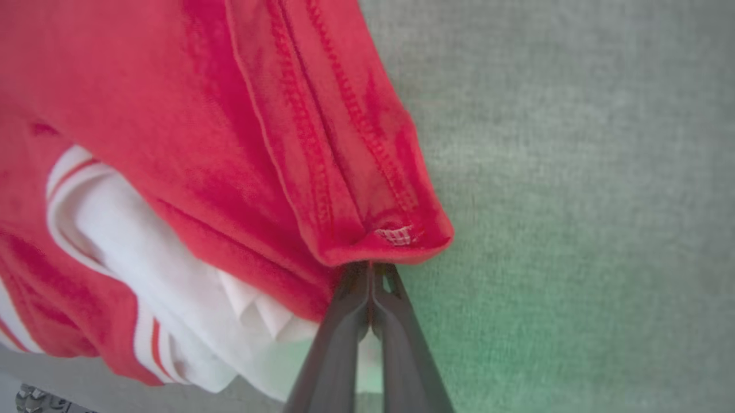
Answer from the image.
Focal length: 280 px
Q1. From this vantage point, how far off is the surface at x=483, y=36?
A1. 8.4cm

Q2. How far into the scene is the surface at x=436, y=283, counting from the camera?
A2. 10.6cm

Q3. Estimate the camera's range to the surface at x=496, y=251.
A3. 10.0cm

Q4. Checking: how far is the surface at x=428, y=163 from the surface at x=483, y=36?
A4. 4.1cm

Q5. For this image, determine the depth of the surface at x=428, y=163.
A5. 9.7cm

Q6. How far away from the viewer does the surface at x=531, y=264 sit?
A6. 9.9cm

Q7. What's the depth of the surface at x=557, y=296 in this frame?
A7. 10.0cm

Q8. At what distance from the camera does the surface at x=600, y=234 appear?
A8. 9.3cm

